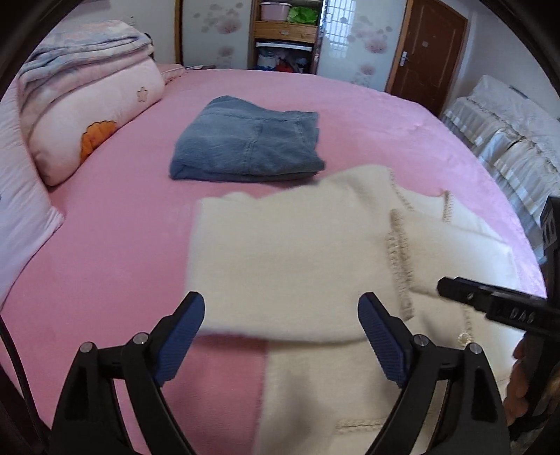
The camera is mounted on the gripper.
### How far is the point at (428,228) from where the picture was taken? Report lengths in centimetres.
Roughly 30.6 centimetres.

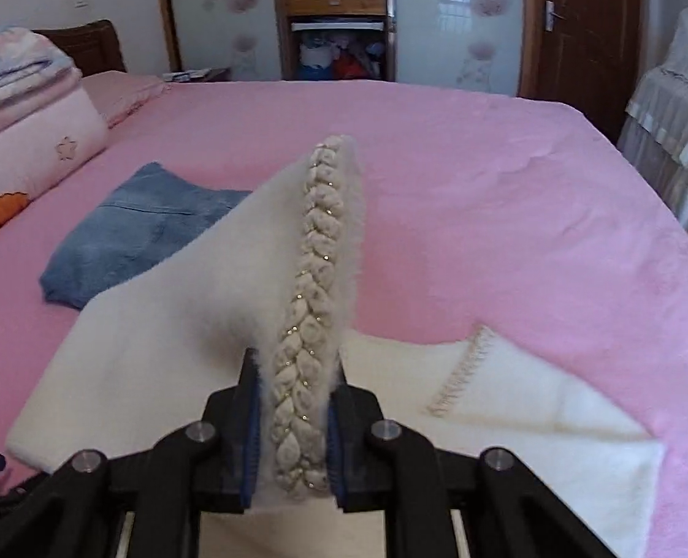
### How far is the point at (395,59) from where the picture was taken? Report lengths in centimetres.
Roughly 178.0 centimetres.

